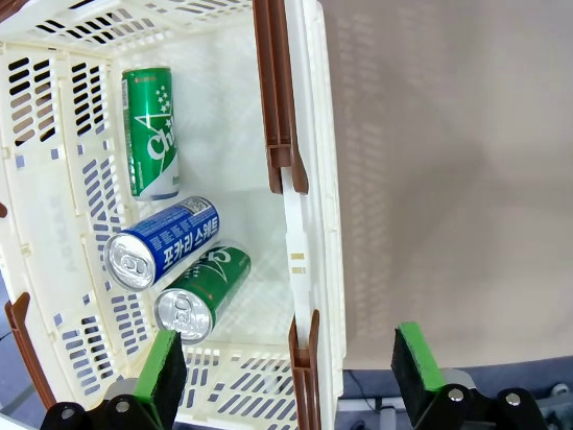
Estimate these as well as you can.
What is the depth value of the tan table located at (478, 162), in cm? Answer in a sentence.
Along the camera's viewing axis, the tan table located at (478, 162) is 33.3 cm out.
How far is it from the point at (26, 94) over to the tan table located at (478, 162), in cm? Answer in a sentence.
The point at (26, 94) and the tan table located at (478, 162) are 42.2 cm apart.
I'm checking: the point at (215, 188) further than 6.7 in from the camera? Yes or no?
yes
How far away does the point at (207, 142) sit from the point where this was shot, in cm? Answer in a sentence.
Along the camera's viewing axis, the point at (207, 142) is 38.5 cm out.
